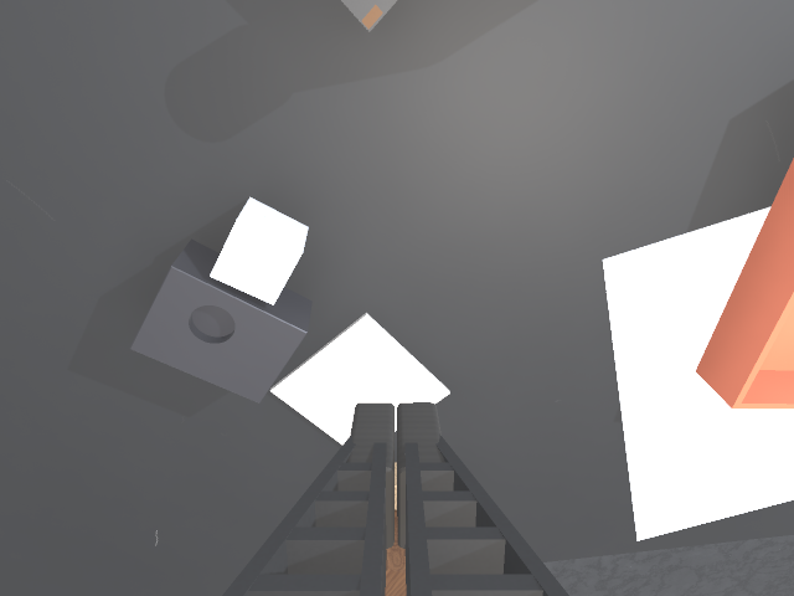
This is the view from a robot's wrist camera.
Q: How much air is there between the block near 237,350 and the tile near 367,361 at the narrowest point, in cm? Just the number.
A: 1.2
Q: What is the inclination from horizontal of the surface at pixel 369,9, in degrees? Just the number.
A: 0
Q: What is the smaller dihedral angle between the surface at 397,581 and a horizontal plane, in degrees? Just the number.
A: 0
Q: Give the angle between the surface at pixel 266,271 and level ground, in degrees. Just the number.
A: 0
